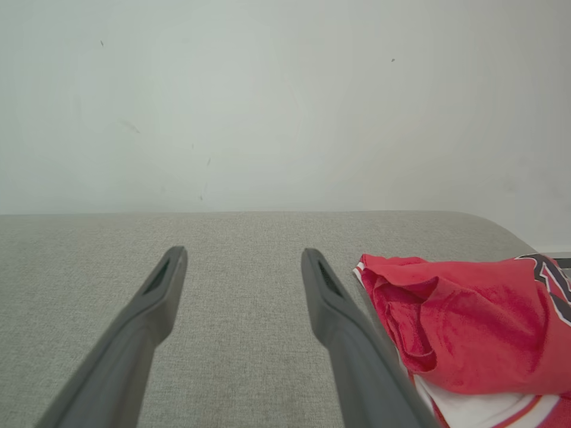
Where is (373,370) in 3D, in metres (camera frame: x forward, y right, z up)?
(0.064, 0.018, -0.033)

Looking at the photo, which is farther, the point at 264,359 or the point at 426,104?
the point at 426,104

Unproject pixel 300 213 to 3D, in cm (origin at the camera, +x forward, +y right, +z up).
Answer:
(45.4, 2.1, 0.0)

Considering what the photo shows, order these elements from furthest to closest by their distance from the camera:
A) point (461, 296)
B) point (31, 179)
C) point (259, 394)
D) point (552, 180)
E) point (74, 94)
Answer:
1. point (552, 180)
2. point (31, 179)
3. point (74, 94)
4. point (461, 296)
5. point (259, 394)

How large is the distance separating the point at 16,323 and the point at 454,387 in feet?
1.14

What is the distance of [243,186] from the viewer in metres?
0.70

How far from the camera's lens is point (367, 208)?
0.76 meters

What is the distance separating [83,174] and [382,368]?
0.77 metres

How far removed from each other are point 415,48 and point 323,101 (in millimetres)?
193

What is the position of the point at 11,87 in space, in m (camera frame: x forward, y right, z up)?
(0.527, -0.574, 0.269)

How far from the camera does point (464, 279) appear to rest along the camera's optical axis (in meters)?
0.25

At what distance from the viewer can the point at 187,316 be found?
9.82 inches

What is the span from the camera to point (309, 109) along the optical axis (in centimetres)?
62.0

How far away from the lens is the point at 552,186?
77.7 cm

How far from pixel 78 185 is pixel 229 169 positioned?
376 millimetres

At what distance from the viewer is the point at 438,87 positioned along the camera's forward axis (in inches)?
24.59

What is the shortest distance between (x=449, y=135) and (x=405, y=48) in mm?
218

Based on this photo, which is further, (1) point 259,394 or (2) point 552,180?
(2) point 552,180

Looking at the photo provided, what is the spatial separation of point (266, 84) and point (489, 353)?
54.5 cm

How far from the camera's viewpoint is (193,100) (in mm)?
583

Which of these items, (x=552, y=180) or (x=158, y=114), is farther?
(x=552, y=180)

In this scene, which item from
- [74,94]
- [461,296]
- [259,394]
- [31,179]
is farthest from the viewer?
[31,179]

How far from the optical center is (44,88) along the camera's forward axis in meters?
0.54
